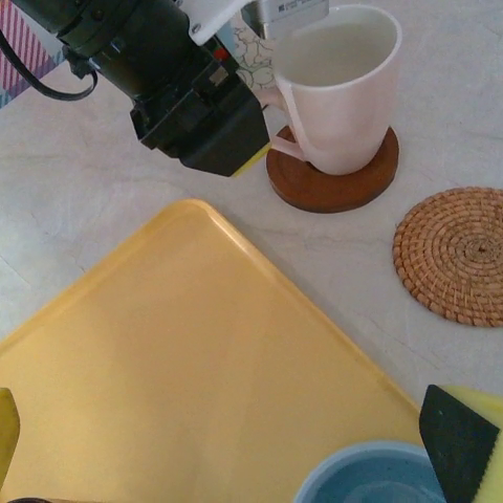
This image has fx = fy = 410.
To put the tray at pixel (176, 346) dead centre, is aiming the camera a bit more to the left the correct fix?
yes

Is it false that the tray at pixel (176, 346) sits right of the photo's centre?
yes

